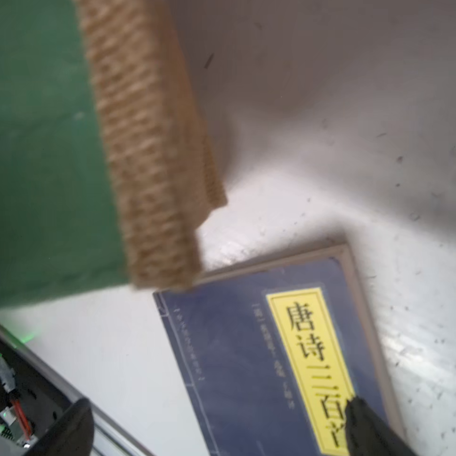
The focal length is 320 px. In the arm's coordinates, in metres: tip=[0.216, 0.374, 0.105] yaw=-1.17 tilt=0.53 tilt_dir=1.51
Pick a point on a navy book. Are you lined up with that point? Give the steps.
Navy book: pixel (271, 332)
Going straight down, the gripper lands at: (293, 306)
Offset right in the image ≈ -0.012 m
Offset up in the image ≈ -0.019 m
Image right, in the arm's axes = (cos(yaw), sin(yaw)) = (cos(-1.17), sin(-1.17)) = (0.390, -0.921)
Image up, in the arm's axes = (-sin(yaw), cos(yaw)) = (0.921, 0.390)
Move = offset right · image right + offset up · image up = -0.012 · (0.390, -0.921) + (-0.019) · (0.921, 0.390) = (-0.022, 0.004) m
New position = tip + move = (0.216, 0.374) + (-0.022, 0.004) = (0.194, 0.378) m
Distance to move = √((-0.022)² + 0.004²) = 0.022 m
Lined up (within 0.02 m)? 0.022 ≥ 0.02, so no
